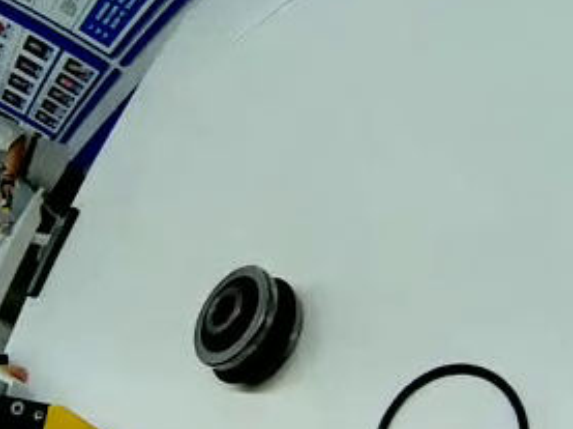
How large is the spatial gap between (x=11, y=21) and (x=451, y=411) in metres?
3.193

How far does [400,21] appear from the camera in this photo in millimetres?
240

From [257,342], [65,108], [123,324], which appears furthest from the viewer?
[65,108]

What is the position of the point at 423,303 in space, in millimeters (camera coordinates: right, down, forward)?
(42, 24, 126)

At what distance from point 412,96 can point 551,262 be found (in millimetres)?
108

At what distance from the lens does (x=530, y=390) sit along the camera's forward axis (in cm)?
8.8

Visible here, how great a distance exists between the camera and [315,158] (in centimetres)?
21.6

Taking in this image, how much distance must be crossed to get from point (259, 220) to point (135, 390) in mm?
112

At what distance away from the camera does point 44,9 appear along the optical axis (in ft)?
7.450

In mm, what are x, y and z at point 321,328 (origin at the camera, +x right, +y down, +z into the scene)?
(13, 39, 148)

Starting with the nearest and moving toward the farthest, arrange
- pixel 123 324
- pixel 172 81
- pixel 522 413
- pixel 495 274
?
pixel 522 413 < pixel 495 274 < pixel 123 324 < pixel 172 81

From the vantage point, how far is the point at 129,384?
21.7 centimetres

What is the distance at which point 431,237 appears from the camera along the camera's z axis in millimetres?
139

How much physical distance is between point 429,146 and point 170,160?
28.2cm

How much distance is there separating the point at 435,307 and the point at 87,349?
267mm

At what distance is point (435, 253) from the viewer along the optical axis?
0.133 m

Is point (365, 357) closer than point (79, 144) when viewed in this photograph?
Yes

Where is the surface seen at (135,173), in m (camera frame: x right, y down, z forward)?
(-0.168, -0.051, 0.477)

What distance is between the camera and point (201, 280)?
227mm

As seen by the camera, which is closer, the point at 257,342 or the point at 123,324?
the point at 257,342

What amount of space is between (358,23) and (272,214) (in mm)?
157

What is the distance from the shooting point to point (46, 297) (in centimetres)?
49.7

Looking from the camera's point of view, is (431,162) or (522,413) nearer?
(522,413)
